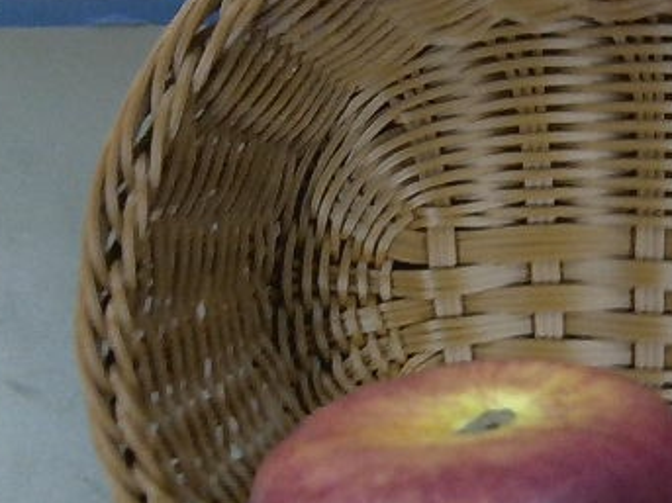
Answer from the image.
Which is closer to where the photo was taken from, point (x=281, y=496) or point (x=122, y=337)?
Point (x=281, y=496).
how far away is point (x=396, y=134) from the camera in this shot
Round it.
Around 27 centimetres.
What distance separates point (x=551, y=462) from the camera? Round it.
Around 13 centimetres.
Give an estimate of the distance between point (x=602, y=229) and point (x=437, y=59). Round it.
Around 7 centimetres.
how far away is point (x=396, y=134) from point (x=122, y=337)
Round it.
Around 10 centimetres.
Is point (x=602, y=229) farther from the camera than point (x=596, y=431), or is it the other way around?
Point (x=602, y=229).
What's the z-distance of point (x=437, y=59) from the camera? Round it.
Around 26 centimetres.
